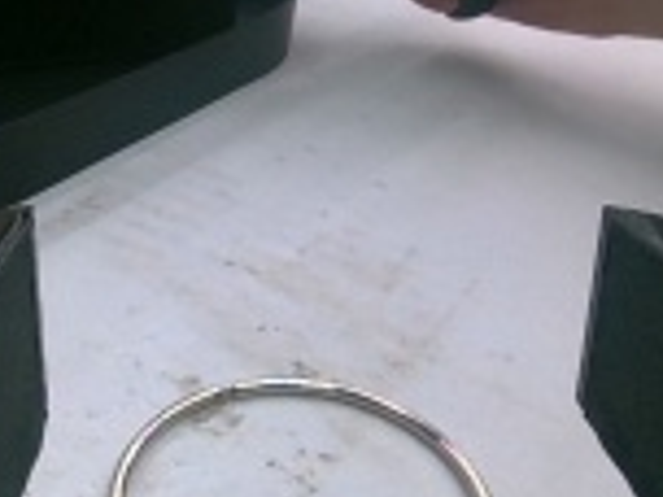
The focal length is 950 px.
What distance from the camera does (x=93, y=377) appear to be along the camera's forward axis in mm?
240

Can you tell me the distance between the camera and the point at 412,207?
0.341 meters

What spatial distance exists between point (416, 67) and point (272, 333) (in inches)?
8.59

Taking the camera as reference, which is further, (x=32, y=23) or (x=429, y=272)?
(x=32, y=23)

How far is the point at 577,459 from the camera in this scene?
249 mm

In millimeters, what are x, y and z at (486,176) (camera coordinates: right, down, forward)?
(58, -27, 369)

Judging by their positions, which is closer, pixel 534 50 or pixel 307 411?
pixel 307 411

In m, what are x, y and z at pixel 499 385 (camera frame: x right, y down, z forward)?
(0.045, 0.038, 0.267)

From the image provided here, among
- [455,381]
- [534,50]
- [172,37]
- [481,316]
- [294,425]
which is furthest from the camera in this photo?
[534,50]

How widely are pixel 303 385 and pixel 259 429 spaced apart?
0.065ft

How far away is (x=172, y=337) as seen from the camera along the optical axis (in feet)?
0.849

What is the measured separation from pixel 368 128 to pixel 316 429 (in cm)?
17.8

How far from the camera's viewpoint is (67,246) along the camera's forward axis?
285 millimetres

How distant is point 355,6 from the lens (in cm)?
50.9

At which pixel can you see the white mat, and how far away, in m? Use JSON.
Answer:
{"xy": [438, 220], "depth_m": 0.336}

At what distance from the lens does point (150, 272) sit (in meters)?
0.282

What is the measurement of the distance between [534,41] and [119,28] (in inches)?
8.77

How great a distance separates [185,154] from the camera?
1.132 feet
